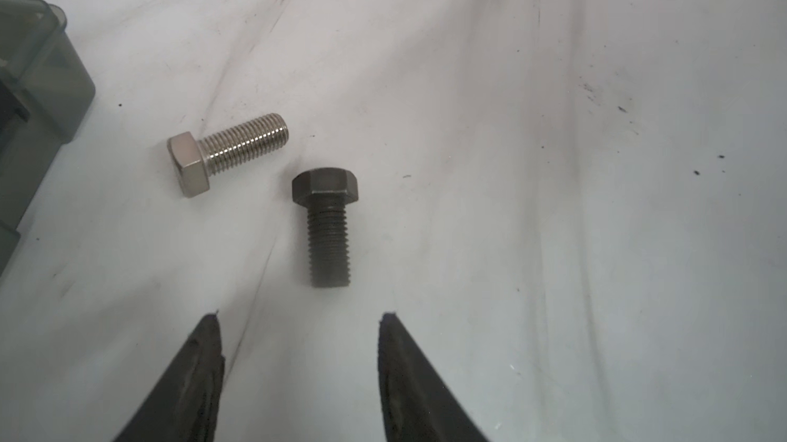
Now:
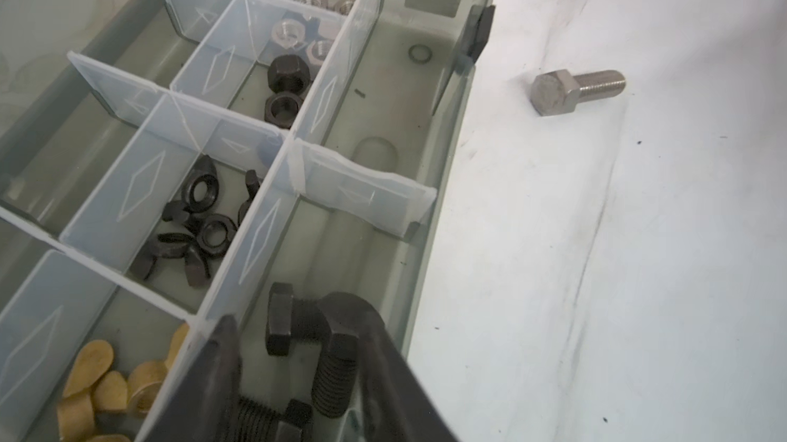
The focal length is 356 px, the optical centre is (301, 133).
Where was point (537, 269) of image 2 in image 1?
out of view
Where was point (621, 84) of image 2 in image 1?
[280, 133]
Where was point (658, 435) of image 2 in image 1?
out of view
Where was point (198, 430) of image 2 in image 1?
on the gripper
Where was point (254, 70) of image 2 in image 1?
out of view
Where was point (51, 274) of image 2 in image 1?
out of view
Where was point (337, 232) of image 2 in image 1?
out of view
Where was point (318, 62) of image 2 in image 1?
out of view
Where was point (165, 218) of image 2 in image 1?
out of view
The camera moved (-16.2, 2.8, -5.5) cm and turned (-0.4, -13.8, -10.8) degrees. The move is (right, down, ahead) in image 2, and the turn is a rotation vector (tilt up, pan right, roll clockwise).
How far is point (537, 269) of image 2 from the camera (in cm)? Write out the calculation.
Same point in image 1: out of view, so can't triangulate
Estimated depth ≈ 17.4 cm
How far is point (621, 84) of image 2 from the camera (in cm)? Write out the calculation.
Same point in image 1: (280, 133)
Lens distortion: small
Corrected for the turn = (280, 133) rotated by (0.4, 13.8, 10.8) degrees = (367, 135)
Disparity in x = 367 − 621 = -254 px
Pixels from centre = 367 − 301 = 66 px
Depth = (focal length × move right − pixels from centre × move ahead) ÷ disparity = (356 × (-16.2) − 66 × (-5.5)) ÷ (-254) = (-5767.2 − (-363)) ÷ (-254) = -5404.2 ÷ (-254) = 21.3 cm
